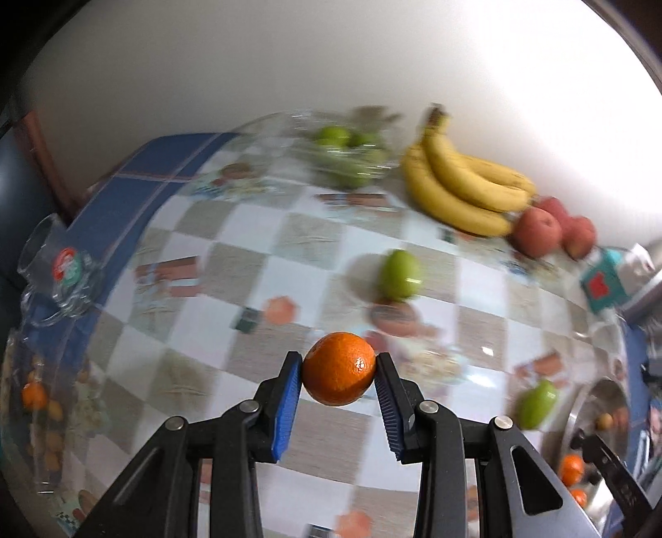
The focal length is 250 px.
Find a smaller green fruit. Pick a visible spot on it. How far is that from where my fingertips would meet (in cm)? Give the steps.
Where the fingertips would meet: at (334, 357), depth ≈ 13.1 cm
Smaller green fruit: at (401, 279), depth ≈ 21.7 cm
Ahead = object depth - fingertip depth = 21.7 - 13.1 = 8.6 cm
Right of the fingertips ≈ 5.8 cm
Down from the fingertips ≈ -4.6 cm
Total distance = sqrt(ahead^2 + right^2 + down^2) = sqrt(8.6^2 + 5.8^2 + (-4.6)^2) = 11.3 cm
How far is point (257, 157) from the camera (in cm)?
34.4
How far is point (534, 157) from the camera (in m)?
0.283
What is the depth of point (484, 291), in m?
0.253
